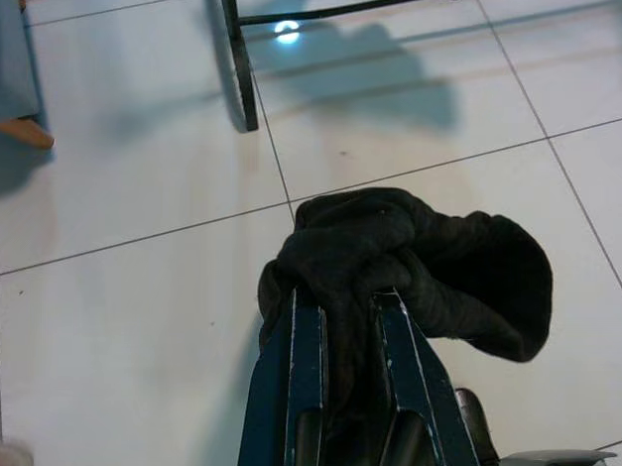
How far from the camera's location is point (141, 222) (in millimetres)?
801

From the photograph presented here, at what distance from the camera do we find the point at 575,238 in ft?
2.71

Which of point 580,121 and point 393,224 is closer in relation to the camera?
point 393,224

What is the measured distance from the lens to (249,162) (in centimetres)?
84.1

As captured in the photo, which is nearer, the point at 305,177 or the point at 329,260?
the point at 329,260

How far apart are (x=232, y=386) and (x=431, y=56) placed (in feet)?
2.73

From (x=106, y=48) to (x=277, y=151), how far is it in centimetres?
47.3

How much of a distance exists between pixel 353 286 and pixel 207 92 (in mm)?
891

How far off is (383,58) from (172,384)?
818 mm

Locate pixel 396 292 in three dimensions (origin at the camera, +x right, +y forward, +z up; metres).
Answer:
(0.019, 0.092, -0.014)

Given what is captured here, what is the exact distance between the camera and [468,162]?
0.86 m

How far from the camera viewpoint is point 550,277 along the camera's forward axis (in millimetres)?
149

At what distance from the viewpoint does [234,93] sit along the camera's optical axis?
887 mm

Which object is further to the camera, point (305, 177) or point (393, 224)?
point (305, 177)

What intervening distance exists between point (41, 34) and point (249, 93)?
0.55 metres

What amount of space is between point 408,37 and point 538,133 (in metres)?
0.37

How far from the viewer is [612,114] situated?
90.5 cm

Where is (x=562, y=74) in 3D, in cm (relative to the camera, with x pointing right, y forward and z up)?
(58.9, 92.6, 37.0)

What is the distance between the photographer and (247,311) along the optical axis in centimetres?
75.4

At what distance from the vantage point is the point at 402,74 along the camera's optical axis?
0.92 m

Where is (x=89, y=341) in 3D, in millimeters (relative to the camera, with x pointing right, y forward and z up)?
(-404, 733, -198)
